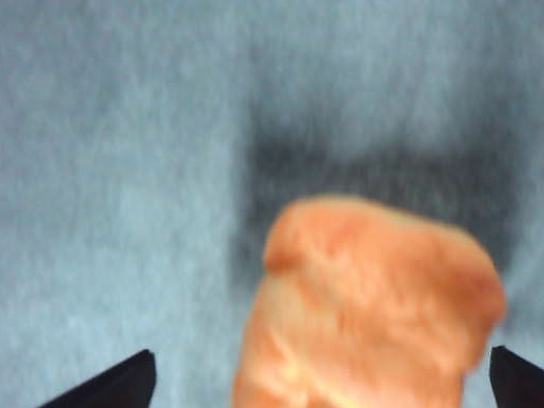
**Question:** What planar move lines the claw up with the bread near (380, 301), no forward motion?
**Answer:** 1.2 centimetres right, 2.5 centimetres up.

